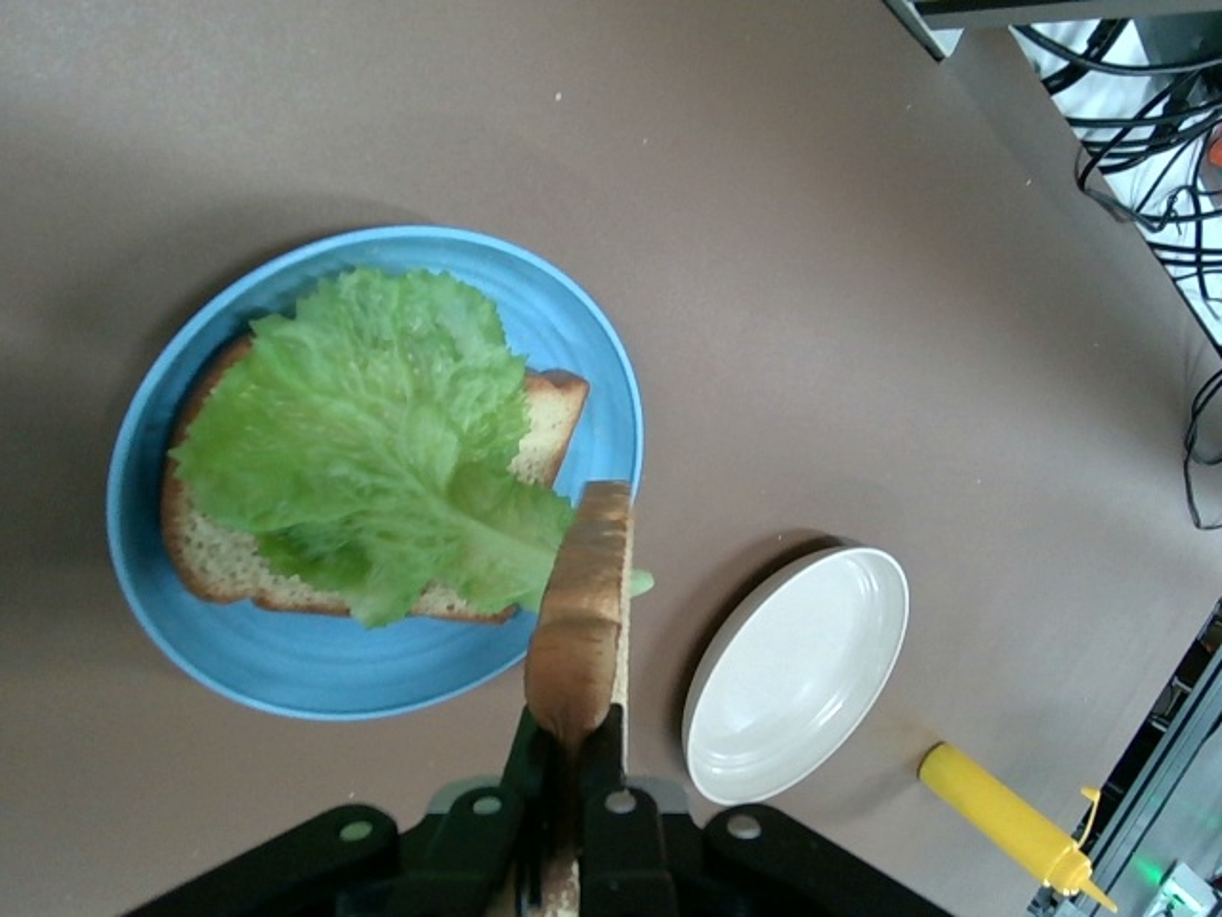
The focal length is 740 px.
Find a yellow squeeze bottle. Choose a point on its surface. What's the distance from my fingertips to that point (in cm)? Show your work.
Where the fingertips would meet: at (571, 746), depth ≈ 16.4 cm
Yellow squeeze bottle: at (1033, 841), depth ≈ 67.0 cm
Ahead = object depth − fingertip depth = 67.0 − 16.4 = 50.6 cm
Right of the fingertips ≈ 39.1 cm
Down from the fingertips ≈ 28.1 cm
Distance = √(ahead² + right² + down²) = √(50.6² + 39.1² + 28.1²) = 69.8 cm
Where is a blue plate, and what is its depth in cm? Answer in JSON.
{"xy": [312, 667], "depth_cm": 29.7}
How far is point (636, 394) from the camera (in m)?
0.327
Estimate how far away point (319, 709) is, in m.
0.297
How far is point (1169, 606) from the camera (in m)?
1.021
